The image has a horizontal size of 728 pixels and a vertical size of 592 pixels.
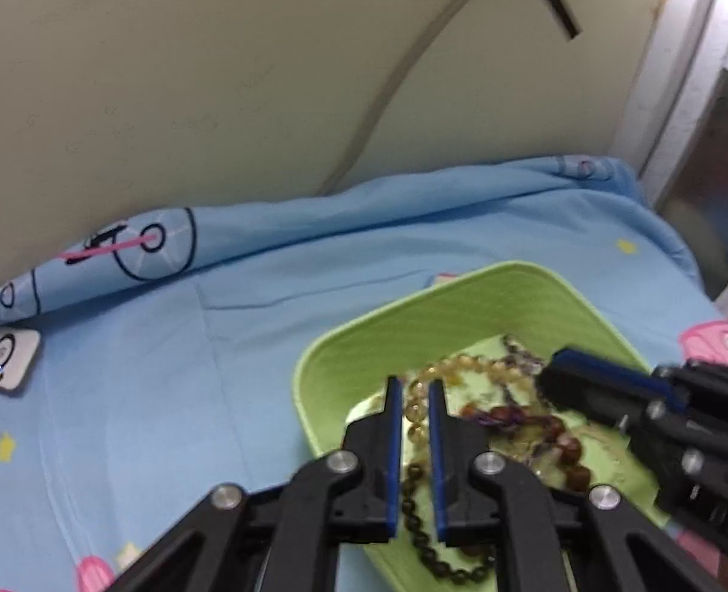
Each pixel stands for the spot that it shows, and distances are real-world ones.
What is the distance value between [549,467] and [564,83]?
1.173 feet

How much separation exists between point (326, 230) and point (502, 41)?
22.1cm

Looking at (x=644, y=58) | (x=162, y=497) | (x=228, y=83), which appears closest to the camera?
(x=162, y=497)

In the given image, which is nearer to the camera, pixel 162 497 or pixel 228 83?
pixel 162 497

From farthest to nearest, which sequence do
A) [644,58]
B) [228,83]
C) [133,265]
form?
[644,58], [133,265], [228,83]

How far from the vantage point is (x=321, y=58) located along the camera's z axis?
0.217m

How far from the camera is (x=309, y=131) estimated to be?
0.847 feet

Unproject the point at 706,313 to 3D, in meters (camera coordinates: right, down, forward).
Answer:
(0.338, 0.015, 0.252)

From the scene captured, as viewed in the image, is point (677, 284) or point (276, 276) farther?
point (677, 284)

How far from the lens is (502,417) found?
17.9 centimetres

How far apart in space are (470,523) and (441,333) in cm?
15.3

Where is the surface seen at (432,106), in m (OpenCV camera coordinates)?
(0.053, -0.159, 0.279)

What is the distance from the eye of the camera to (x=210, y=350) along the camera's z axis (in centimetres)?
22.6

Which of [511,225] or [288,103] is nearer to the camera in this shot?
[288,103]

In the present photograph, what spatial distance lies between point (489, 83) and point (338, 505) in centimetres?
33.1

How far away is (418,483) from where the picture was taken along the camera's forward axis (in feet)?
0.557

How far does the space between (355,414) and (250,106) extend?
0.690 ft

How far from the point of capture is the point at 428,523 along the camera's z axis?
0.157 metres

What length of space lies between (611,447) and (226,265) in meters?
0.283

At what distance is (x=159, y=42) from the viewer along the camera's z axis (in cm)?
16.3

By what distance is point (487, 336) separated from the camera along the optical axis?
0.231 metres

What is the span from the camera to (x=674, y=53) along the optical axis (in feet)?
0.820

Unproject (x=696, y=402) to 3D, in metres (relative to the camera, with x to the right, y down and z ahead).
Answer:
(0.132, 0.043, 0.099)
